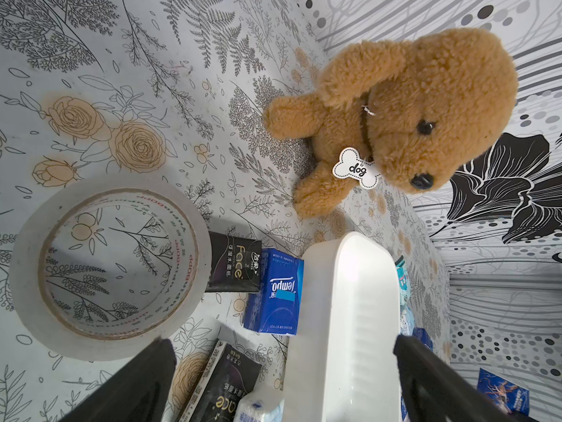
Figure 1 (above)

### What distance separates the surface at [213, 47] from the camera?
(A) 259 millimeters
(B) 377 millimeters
A

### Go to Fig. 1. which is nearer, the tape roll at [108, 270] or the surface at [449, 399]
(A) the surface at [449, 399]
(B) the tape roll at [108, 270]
A

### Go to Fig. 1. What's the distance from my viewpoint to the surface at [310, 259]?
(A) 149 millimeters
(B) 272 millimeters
B

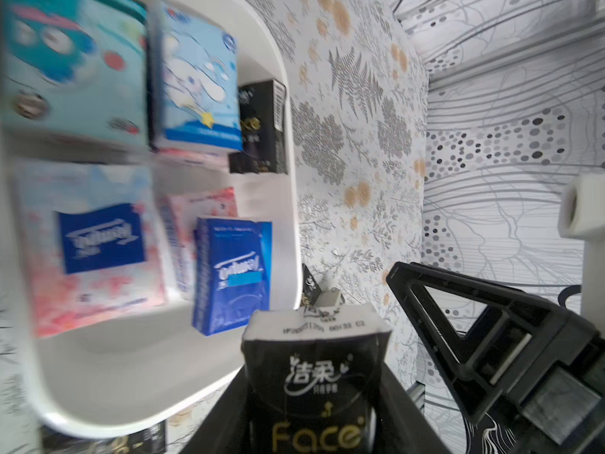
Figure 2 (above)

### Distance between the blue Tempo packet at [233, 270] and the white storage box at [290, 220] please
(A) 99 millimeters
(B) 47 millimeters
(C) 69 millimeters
C

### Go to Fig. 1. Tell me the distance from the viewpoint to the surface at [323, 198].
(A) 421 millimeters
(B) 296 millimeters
B

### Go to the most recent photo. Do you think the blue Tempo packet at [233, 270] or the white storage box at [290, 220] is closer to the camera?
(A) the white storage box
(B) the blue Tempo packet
B

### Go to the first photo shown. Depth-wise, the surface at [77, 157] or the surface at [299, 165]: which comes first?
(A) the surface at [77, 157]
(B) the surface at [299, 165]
A

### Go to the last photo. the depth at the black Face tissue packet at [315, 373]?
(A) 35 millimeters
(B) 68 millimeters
B

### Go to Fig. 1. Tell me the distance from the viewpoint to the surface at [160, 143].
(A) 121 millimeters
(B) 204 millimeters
B

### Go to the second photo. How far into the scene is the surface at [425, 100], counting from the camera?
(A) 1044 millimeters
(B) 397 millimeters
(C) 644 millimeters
C

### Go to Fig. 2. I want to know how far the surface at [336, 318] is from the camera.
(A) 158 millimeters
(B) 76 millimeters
B

